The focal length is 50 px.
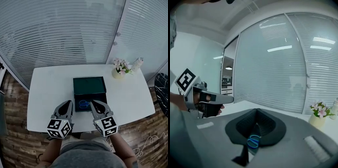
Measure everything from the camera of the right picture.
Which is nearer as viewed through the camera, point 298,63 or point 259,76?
point 298,63

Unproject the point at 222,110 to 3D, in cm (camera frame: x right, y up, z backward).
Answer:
(-31.9, -26.2, -42.6)

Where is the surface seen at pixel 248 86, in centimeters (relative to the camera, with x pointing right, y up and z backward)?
(-8.3, -3.8, -75.6)

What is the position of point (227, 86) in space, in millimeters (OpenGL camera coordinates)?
(-1364, -110, -2413)

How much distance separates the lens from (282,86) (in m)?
0.47

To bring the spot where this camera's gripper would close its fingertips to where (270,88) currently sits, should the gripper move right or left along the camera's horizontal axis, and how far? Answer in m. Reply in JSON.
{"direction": "right", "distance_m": 0.193}

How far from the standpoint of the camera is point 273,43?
0.51 metres

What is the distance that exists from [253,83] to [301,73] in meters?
0.58

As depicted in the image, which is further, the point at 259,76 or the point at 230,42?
the point at 230,42

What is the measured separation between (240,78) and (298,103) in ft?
2.96

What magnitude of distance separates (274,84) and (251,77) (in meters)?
0.34

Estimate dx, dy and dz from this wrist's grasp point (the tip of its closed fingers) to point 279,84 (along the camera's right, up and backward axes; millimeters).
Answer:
(272, 44, -391)

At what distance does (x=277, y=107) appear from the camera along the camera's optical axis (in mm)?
498

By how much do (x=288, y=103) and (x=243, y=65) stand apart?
84.7 cm

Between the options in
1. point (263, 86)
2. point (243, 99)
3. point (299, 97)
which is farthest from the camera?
point (243, 99)

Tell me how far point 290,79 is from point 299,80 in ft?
0.32

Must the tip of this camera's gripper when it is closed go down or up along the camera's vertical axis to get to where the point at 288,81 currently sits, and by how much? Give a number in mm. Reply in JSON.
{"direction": "up", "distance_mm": 81}

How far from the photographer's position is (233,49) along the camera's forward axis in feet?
5.76

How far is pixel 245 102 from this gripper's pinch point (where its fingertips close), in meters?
0.62

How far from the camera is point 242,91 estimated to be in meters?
0.84

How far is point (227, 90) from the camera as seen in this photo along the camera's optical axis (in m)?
2.38

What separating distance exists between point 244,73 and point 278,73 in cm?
51.9

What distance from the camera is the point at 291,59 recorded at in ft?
1.35

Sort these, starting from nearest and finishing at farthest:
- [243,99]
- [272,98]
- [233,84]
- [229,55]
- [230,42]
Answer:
[272,98] → [243,99] → [233,84] → [230,42] → [229,55]

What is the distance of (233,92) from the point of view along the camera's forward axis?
3.261ft

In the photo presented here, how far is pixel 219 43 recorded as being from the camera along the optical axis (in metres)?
1.33

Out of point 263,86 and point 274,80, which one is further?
point 263,86
